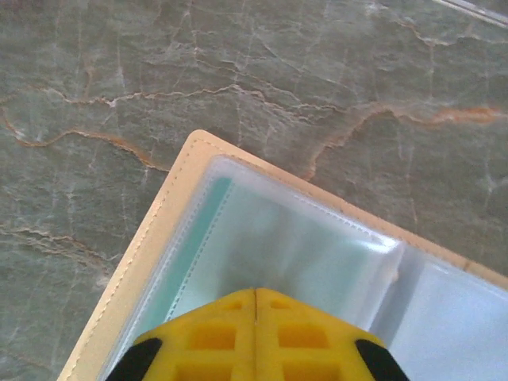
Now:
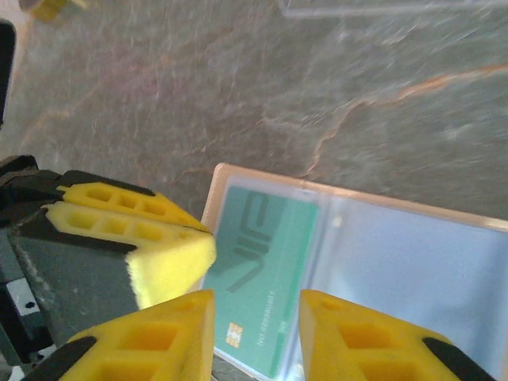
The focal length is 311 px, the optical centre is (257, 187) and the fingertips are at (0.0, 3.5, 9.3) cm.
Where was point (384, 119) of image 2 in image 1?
[414, 142]
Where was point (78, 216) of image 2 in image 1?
out of view
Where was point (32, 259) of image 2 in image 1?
out of view
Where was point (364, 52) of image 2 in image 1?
[401, 42]
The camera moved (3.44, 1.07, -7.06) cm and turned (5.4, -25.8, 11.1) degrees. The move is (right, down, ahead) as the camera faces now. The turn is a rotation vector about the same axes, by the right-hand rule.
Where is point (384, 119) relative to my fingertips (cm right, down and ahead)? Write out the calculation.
Same point in image 1: (414, 142)
Lens distortion: small
With the camera's turn undone = (414, 142) rotated by (-5.4, 25.8, -11.1) degrees = (639, 99)
Shift in x = 639 - 384 = 255 px
Pixels from centre = 639 - 257 = 382 px
Depth = (focal length × move right - pixels from centre × move ahead) / shift = (311 × 3.44 - 382 × (-7.06)) / 255 = (1069.84 - (-2696.92)) / 255 = 3766.76 / 255 = 14.8 cm
Right of the camera = (x - centre x) × depth / focal length = (384 - 257) × 14.8 / 311 = 6.0 cm
Down from the camera = (y - centre y) × depth / focal length = (119 - 187) × 14.8 / 311 = -3.2 cm
From the fingertips = (right, down, depth) - fingertips = (6.0, -3.2, 14.8) - (0.0, 3.5, 9.3) = (6.0, -6.7, 5.5) cm
Between the fingers? no
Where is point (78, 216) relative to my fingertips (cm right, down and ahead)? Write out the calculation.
Same point in image 1: out of view, so can't triangulate
Estimated depth ≈ 11.4 cm
Right of the camera = (x - centre x) × depth / focal length = (78 - 257) × 11.4 / 311 = -6.6 cm
Down from the camera = (y - centre y) × depth / focal length = (216 - 187) × 11.4 / 311 = 1.1 cm
From the fingertips = (right, down, depth) - fingertips = (-6.6, 1.1, 11.4) - (0.0, 3.5, 9.3) = (-6.6, -2.4, 2.1) cm
Between the fingers? no
